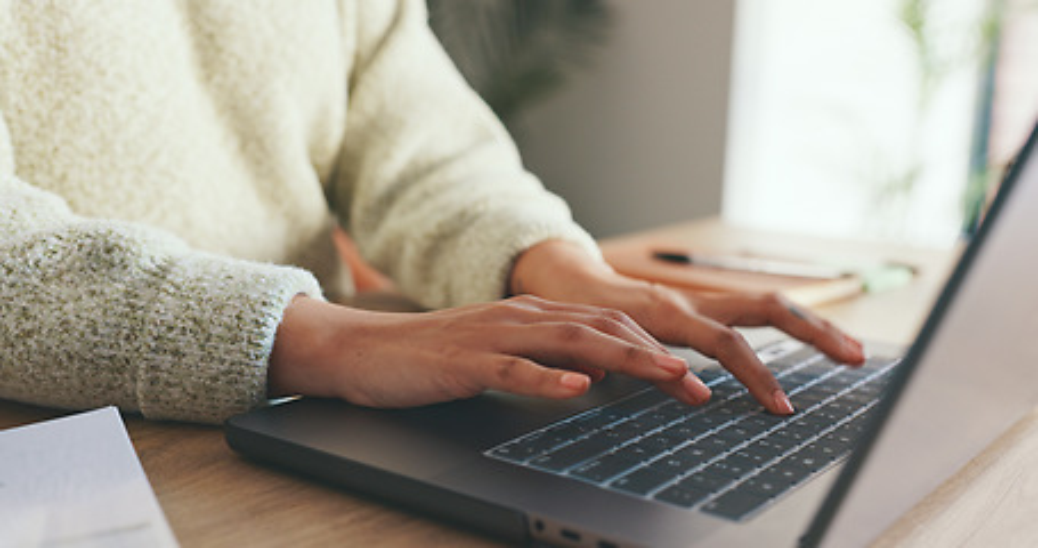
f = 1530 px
the ribbed knit cuff located at (213, 336) to the pen located at (753, 266) straight line: 0.487 metres
depth reading for the point at (404, 252): 0.957 metres
which farther the pen located at (753, 266) vs the ribbed knit cuff located at (213, 336): the pen
